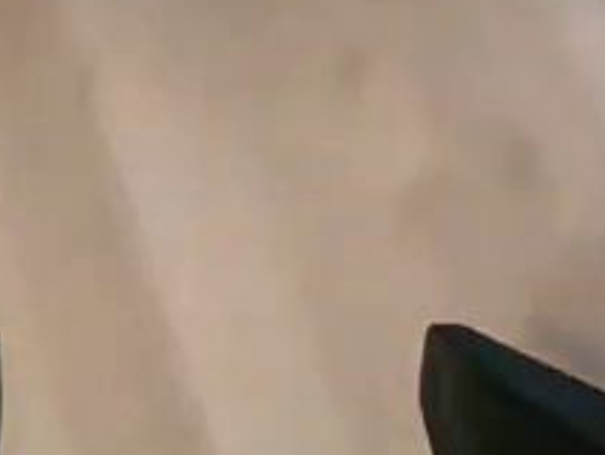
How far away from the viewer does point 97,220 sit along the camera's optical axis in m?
0.322

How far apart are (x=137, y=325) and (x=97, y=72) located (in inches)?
4.13

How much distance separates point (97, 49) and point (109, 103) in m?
0.026

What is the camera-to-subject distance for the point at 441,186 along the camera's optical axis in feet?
1.272

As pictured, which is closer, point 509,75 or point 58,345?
point 58,345

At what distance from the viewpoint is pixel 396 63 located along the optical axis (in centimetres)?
40.9

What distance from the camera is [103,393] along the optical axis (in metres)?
0.295

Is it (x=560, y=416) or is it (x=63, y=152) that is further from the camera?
(x=63, y=152)

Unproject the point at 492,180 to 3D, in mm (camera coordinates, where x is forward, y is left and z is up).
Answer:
(399, -75, 20)

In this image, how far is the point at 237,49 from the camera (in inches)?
15.01

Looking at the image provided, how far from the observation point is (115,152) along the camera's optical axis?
337mm

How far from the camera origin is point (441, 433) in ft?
0.347

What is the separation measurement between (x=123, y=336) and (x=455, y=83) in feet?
0.635

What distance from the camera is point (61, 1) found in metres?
0.359

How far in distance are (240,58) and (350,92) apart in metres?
0.049

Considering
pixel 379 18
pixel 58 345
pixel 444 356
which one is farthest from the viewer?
pixel 379 18

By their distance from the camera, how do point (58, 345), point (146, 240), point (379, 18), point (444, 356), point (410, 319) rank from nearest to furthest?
point (444, 356)
point (58, 345)
point (146, 240)
point (410, 319)
point (379, 18)

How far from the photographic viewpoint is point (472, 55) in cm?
42.9

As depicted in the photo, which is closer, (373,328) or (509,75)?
(373,328)

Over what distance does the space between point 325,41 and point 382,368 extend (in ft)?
0.474

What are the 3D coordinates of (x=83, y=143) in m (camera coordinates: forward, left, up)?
(0.333, 0.081, 0.031)

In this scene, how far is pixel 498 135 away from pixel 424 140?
37 mm

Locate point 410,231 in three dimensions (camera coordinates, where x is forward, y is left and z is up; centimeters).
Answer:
(37.1, -4.0, -0.1)
